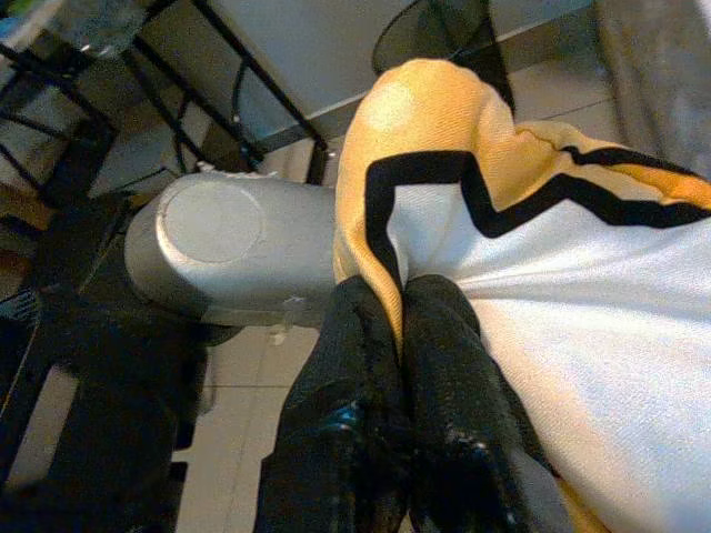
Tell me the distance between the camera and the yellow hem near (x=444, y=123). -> 94 mm.
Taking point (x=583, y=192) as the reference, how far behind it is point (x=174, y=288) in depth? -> 107 mm.
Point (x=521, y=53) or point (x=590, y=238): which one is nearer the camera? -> Point (x=590, y=238).
